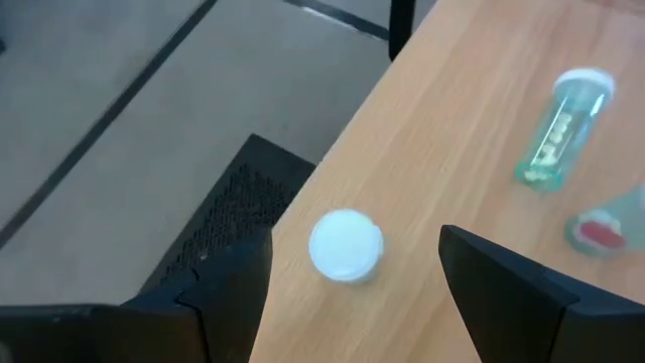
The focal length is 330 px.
- If a strip of tape covers one side edge of the picture far enough to hide the upright white-capped bottle @ (344, 243) but not the pale teal bottle @ (559, 131), which edge is it on: right or left?
- Left
- If you cropped rows off the bottom of the photo one at a time, which of the pale teal bottle @ (559, 131) or the upright white-capped bottle @ (344, 243) would disappear first?
- The upright white-capped bottle
- If the pale teal bottle @ (559, 131) and the upright white-capped bottle @ (344, 243) swapped places, which one would move rightward in the picture, the upright white-capped bottle @ (344, 243) or the pale teal bottle @ (559, 131)?
- The upright white-capped bottle
- Moving straight at a fixed speed, which of the upright white-capped bottle @ (344, 243) or the pale teal bottle @ (559, 131) would take the camera fewer seconds to touch?
- The upright white-capped bottle
- Reading the image from its top edge downward, does the pale teal bottle @ (559, 131) come after the upright white-capped bottle @ (344, 243)?
- No
